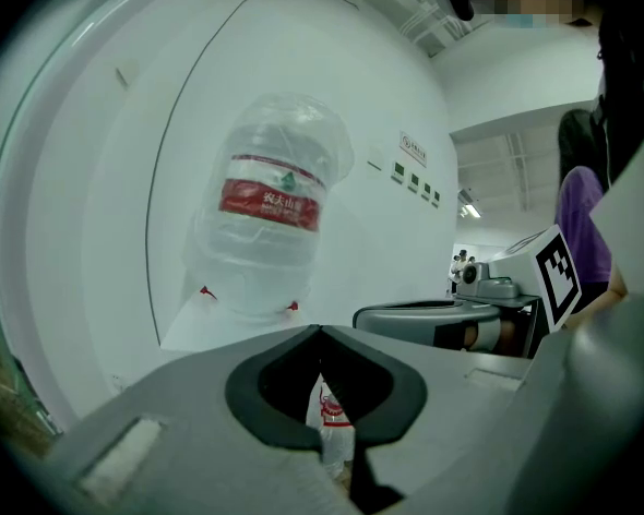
Query: Looking at this photo, what's the depth of the red label @ <272, 216>?
Result: 23.8 centimeters
Query: Looking at this photo, what's the depth of the surface at <255, 290>?
Result: 26.6 centimeters
Query: Looking at this photo, what's the depth of the surface at <207, 335>?
Result: 22.7 centimeters
Query: Looking at this photo, what's the depth of the surface at <311, 318>?
Result: 58.7 centimeters
Query: Looking at this photo, what's the depth of the surface at <175, 310>?
Result: 36.3 centimeters
Query: Looking at this photo, what's the depth of the surface at <284, 297>?
Result: 30.9 centimeters
Query: Is the camera more than 10 centimeters away from the surface at <267, 332>? Reply YES or NO.
Result: YES
